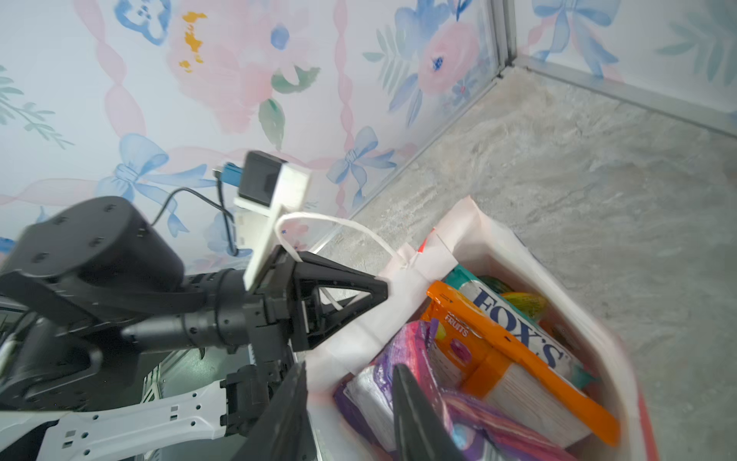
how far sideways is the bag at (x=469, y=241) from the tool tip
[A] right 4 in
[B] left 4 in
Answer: [A] right 4 in
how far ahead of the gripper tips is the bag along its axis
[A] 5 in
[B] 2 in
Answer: [A] 5 in
